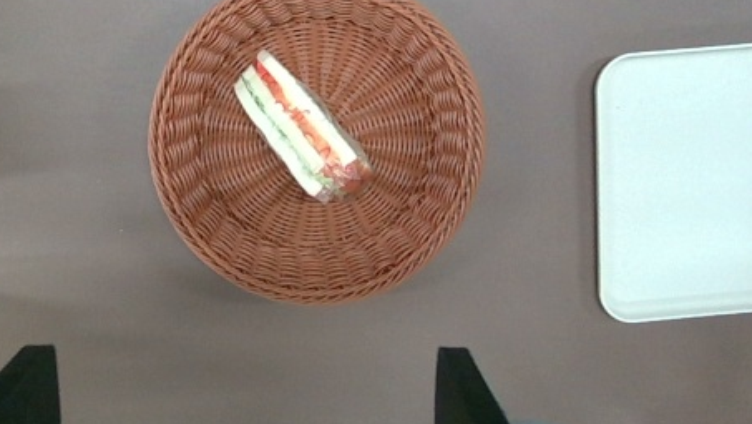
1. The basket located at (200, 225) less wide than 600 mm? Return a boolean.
True
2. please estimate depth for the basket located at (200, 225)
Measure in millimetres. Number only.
589
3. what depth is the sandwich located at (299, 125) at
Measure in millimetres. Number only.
514
